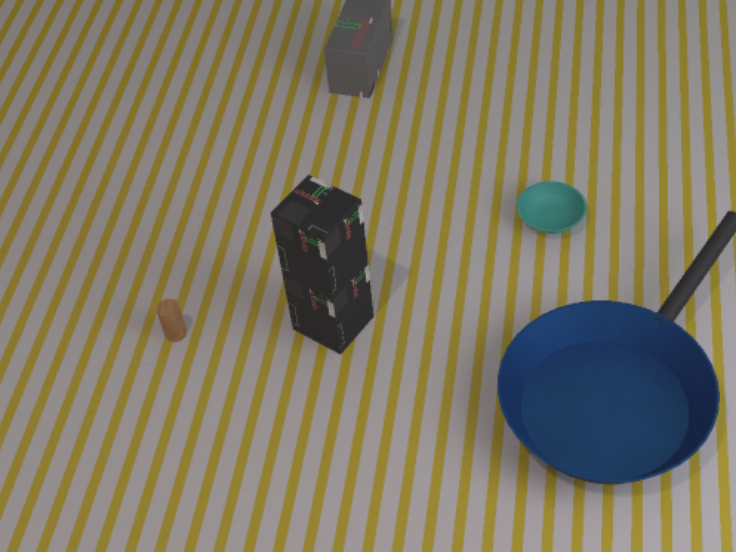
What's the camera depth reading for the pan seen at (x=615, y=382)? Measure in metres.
1.34
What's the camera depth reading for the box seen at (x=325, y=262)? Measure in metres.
1.27
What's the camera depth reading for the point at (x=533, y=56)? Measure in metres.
1.72
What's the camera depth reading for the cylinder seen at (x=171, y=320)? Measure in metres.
1.39
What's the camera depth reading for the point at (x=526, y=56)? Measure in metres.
1.72
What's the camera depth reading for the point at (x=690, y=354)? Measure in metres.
1.32
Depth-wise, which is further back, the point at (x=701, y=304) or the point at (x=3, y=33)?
point at (x=3, y=33)
